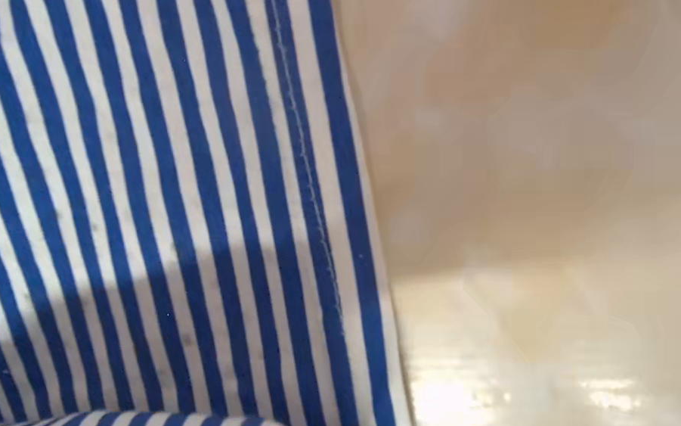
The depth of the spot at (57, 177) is 4.9 inches.
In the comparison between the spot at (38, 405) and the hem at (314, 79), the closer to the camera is the hem at (314, 79).
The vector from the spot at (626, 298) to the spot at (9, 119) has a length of 6.0 inches.
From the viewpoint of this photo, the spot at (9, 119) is 4.8 inches away.
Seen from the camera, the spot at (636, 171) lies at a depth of 4.3 inches.
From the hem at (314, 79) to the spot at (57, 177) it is 2.8 inches.
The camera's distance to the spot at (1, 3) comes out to 4.6 inches.
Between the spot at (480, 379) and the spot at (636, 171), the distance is 2.2 inches.
